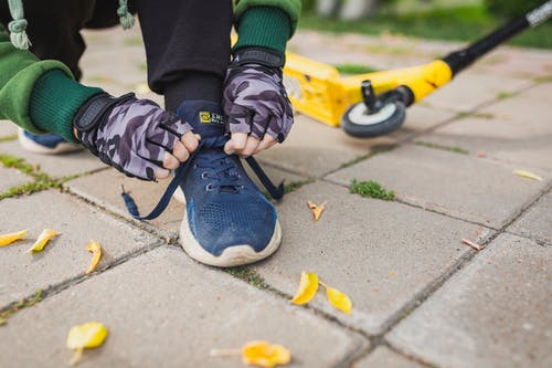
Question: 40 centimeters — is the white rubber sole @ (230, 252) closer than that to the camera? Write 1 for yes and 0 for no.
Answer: 0

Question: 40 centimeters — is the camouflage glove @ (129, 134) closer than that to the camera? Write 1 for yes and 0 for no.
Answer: 0

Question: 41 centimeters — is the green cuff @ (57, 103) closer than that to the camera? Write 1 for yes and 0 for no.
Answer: 0

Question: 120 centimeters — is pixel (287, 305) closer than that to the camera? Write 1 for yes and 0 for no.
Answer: 1

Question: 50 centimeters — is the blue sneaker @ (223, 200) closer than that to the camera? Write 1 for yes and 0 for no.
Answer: 0

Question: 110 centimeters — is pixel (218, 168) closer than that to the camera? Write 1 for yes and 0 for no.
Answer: 1

